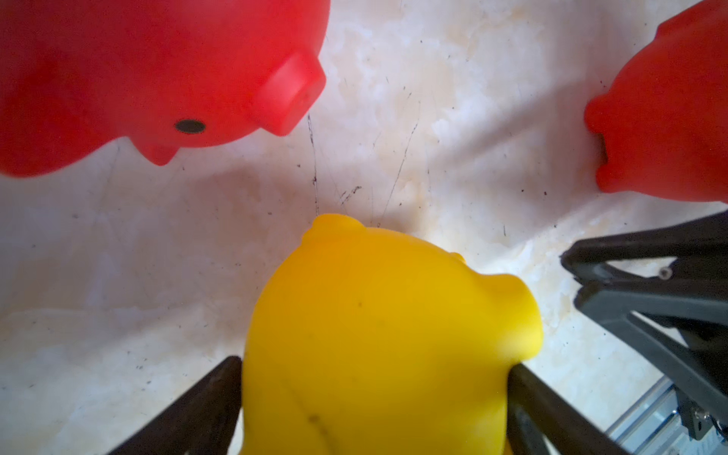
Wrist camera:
To aim at the red piggy bank at pixel (658, 117), where should the TCP go, across and up or down?
Answer: 189 millimeters right and 72 millimeters up.
Distance from the jaw tips to the red piggy bank at pixel (658, 117) along the approach axis?
Answer: Approx. 115 millimeters.
